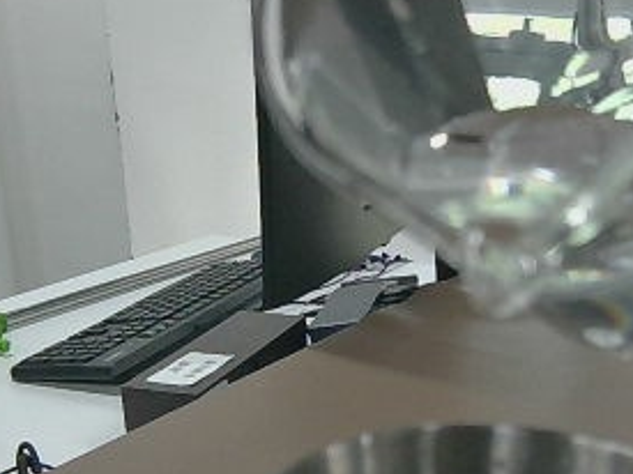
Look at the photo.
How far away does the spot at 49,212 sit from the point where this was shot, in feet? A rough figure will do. 8
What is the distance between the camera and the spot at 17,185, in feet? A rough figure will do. 9
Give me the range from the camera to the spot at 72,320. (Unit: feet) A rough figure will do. 5
